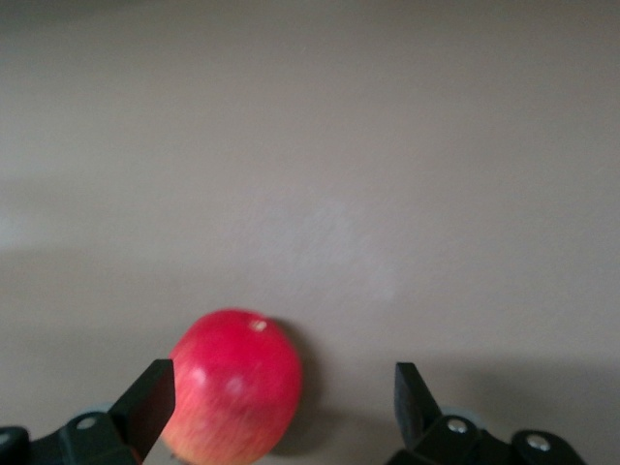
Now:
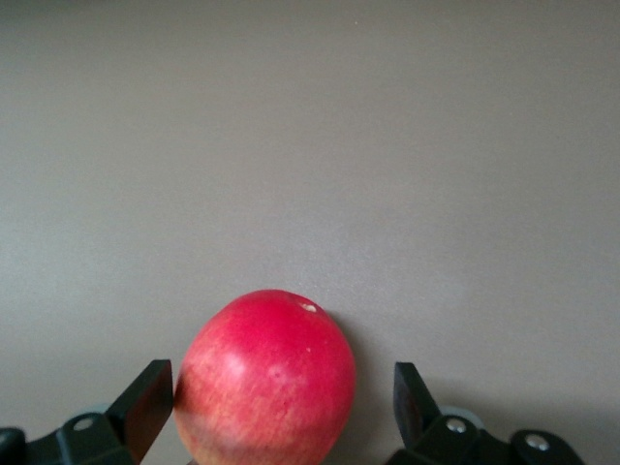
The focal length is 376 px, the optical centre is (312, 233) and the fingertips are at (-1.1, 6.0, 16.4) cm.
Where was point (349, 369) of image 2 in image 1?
[293, 372]
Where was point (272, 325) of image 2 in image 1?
[229, 345]
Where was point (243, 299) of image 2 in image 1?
[209, 323]
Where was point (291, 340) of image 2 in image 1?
[244, 358]
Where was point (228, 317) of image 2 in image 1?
[196, 341]
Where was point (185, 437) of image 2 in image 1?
[169, 438]
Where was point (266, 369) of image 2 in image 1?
[226, 384]
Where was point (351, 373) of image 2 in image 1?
[295, 375]
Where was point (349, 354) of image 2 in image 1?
[293, 359]
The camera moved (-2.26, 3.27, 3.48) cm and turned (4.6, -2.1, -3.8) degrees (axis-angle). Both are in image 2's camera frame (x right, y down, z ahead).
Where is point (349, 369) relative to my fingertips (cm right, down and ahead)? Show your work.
Same point in image 1: (293, 372)
Lens distortion: small
With the camera's turn undone = (293, 372) rotated by (-4.6, 2.1, 3.8) degrees = (296, 406)
Disparity in x = 296 - 349 = -53 px
Pixels from centre = 296 - 312 = -16 px
Depth = (focal length * move right - pixels from centre * move ahead) / disparity = (376 * (-2.26) - (-16) * 3.48) / (-53) = (-849.76 - (-55.68)) / (-53) = -794.08 / (-53) = 15.0 cm
Right of the camera = (x - centre x) * depth / focal length = (349 - 312) * 15.0 / 376 = 1.5 cm
Down from the camera = (y - centre y) * depth / focal length = (369 - 233) * 15.0 / 376 = 5.4 cm
Offset = (right, down, depth) - fingertips = (1.5, 5.4, 15.0) - (-1.1, 6.0, 16.4) = (2.6, -0.6, -1.4) cm
Between the fingers? maybe
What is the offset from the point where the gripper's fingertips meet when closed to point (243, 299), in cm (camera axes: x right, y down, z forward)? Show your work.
Same point in image 1: (209, 323)
Lens distortion: small
With the camera's turn undone = (209, 323) rotated by (-4.6, 2.1, 3.8) degrees = (215, 348)
Disparity in y = 348 - 299 = 49 px
Pixels from centre = 348 - 233 = 115 px
Depth = (focal length * move down - pixels from centre * move ahead) / disparity = (376 * 3.27 - 115 * 3.48) / 49 = (1229.52 - 400.2) / 49 = 829.32 / 49 = 16.9 cm
Right of the camera = (x - centre x) * depth / focal length = (243 - 312) * 16.9 / 376 = -3.1 cm
Down from the camera = (y - centre y) * depth / focal length = (299 - 233) * 16.9 / 376 = 3.0 cm
Offset = (right, down, depth) - fingertips = (-3.1, 3.0, 16.9) - (-1.1, 6.0, 16.4) = (-2.0, -3.0, 0.5) cm
Between the fingers? no
